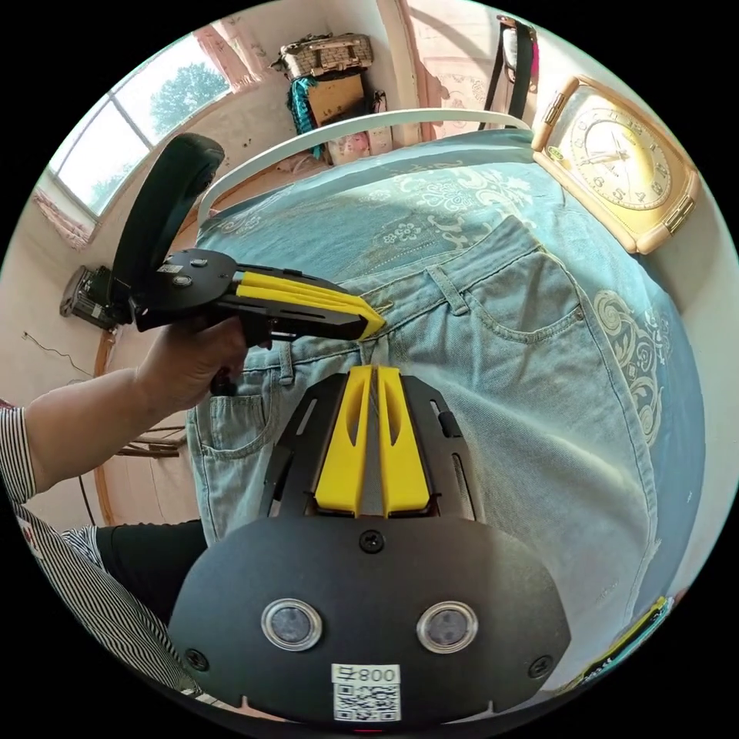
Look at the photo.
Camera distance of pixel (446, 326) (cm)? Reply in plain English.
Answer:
I'd say 33.2 centimeters.
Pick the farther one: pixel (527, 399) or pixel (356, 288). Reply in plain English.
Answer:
I'd go with pixel (356, 288).
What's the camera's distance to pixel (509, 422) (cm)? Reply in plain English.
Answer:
Maybe 26.0 centimeters.
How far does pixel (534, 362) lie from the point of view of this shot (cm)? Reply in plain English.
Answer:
It's roughly 28.7 centimeters from the lens.
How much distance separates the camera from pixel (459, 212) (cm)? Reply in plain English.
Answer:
It's 41.0 centimeters away.
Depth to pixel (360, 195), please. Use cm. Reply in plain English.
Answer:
About 47.1 centimeters from the camera.
